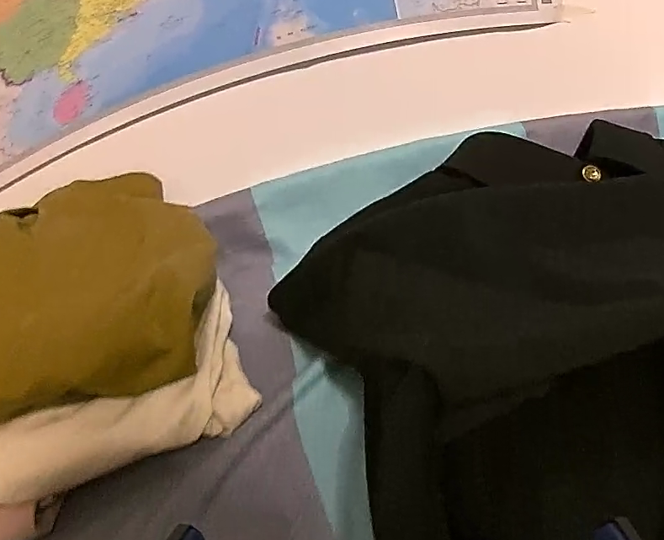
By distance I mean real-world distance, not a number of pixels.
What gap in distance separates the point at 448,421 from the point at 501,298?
61 mm

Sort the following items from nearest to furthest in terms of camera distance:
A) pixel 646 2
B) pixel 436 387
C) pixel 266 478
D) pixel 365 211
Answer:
pixel 436 387 < pixel 266 478 < pixel 365 211 < pixel 646 2

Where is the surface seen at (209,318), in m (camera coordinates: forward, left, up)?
(0.300, 0.072, -0.027)

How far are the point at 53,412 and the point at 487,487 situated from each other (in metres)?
0.202

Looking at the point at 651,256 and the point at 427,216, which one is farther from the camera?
the point at 427,216

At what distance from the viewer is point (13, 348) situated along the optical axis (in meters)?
0.217

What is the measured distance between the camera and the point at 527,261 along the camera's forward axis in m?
0.240

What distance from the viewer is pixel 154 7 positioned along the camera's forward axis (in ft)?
1.228

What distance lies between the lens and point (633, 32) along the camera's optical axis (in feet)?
1.473

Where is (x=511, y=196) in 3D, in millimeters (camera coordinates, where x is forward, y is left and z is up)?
(273, -96, 43)

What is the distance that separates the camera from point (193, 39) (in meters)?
0.394

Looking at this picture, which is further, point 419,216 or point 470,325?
point 419,216

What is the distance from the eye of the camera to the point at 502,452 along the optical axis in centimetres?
18.5

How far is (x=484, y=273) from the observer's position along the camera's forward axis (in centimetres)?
24.2

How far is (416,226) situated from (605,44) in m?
0.363

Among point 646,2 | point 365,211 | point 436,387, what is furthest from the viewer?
point 646,2

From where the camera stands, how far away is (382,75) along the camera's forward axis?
0.439 metres

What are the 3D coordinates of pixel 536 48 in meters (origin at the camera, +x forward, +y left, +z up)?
(0.448, -0.186, 0.225)

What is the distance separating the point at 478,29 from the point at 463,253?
0.941 feet

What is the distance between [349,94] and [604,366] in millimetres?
324

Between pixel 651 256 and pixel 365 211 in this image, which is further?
pixel 365 211

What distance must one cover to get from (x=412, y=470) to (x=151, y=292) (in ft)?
0.511

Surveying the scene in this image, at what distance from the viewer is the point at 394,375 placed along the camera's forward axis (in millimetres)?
202
